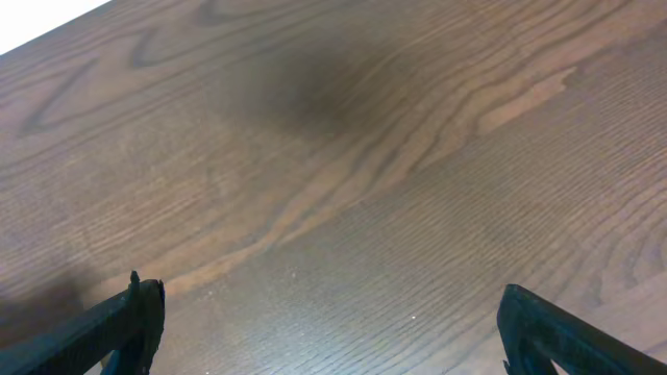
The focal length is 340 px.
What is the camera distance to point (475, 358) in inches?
11.40

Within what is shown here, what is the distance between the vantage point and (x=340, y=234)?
1.047 ft

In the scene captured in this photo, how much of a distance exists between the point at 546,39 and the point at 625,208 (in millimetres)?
183

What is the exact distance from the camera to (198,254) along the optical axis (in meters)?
0.32

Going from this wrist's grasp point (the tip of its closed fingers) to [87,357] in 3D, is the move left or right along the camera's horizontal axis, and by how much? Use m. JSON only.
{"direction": "left", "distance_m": 0.049}

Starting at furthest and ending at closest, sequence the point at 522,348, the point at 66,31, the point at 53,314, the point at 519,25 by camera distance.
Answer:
the point at 66,31
the point at 519,25
the point at 53,314
the point at 522,348

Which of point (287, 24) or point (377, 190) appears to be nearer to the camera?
point (377, 190)

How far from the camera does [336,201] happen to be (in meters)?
0.33

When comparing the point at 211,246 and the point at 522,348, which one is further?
the point at 211,246

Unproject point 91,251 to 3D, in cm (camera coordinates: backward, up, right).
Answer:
(-33.3, -6.5, -23.7)

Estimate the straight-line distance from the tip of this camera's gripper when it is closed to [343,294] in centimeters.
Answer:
22.3

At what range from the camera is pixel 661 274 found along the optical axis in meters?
0.29

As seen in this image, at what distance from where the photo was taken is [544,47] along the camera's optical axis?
0.34 meters

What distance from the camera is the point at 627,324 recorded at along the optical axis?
28.7 cm

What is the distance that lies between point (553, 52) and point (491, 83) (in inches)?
2.90

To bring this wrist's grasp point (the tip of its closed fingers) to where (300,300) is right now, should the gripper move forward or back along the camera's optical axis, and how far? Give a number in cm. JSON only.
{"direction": "forward", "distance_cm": 21.5}

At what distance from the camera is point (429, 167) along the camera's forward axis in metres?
0.33

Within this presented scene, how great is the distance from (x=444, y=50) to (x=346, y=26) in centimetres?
10.7

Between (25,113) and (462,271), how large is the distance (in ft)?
1.60

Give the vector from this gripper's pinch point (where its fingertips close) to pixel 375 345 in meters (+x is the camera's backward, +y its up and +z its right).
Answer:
(-0.202, -0.106, 0.040)

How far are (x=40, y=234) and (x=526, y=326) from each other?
0.43 metres

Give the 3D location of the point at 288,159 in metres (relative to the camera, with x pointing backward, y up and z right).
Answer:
(-0.338, 0.026, -0.042)

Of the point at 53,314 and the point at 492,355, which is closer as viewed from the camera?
the point at 492,355

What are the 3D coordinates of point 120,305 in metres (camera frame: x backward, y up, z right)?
(-0.081, -0.029, -0.051)

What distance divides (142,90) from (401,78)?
0.915 feet

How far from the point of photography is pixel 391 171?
328mm

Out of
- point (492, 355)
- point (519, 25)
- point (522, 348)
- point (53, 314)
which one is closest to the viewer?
point (522, 348)
